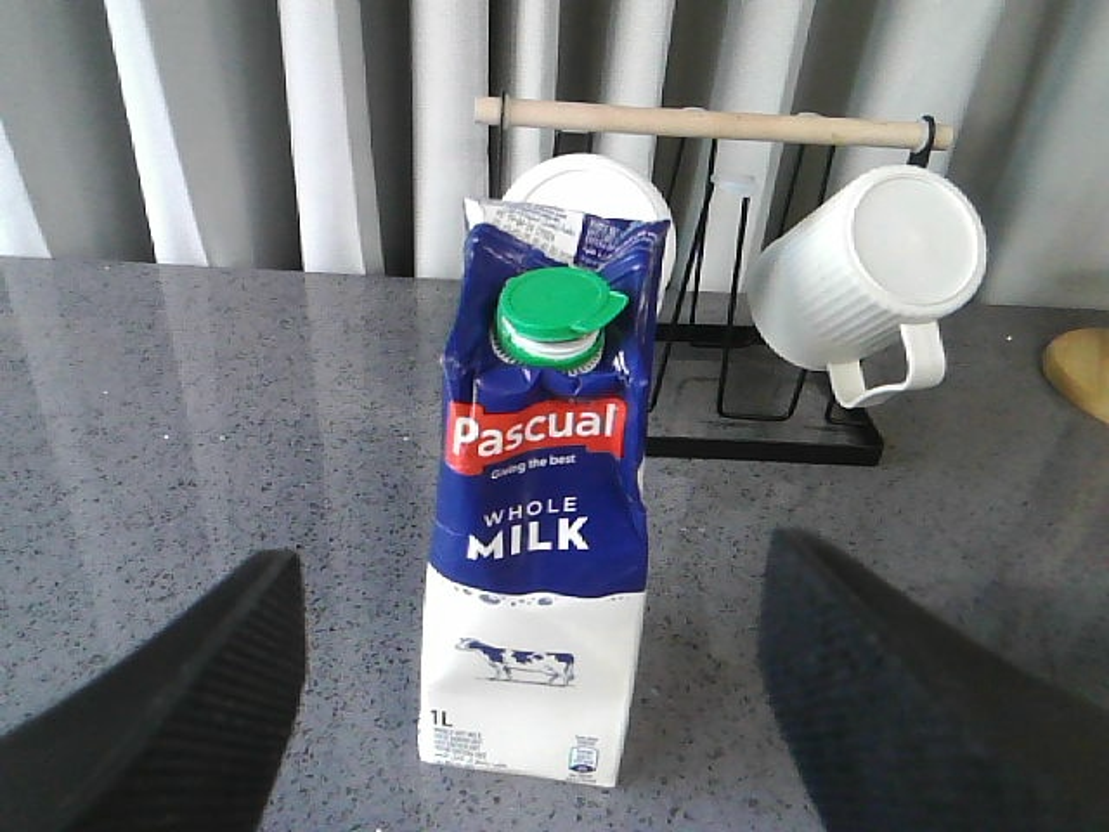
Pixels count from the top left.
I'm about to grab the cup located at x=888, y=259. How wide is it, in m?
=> 0.112 metres.
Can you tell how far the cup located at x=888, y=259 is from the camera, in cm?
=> 38.5 centimetres.
